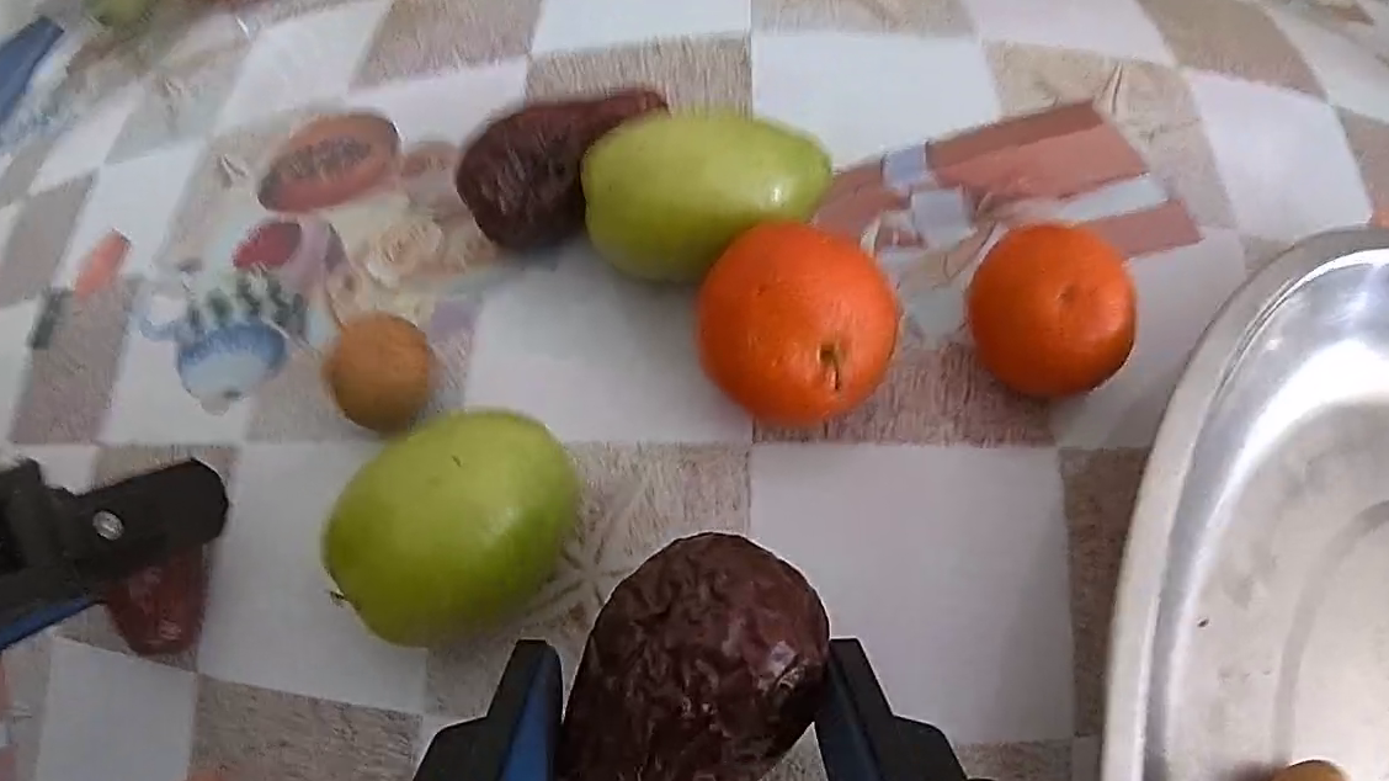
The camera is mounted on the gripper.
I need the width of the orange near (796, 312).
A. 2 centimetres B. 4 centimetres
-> B
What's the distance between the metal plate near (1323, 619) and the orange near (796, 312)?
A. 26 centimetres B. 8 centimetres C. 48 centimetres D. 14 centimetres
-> D
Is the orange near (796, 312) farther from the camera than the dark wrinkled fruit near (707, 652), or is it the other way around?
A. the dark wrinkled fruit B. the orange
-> B
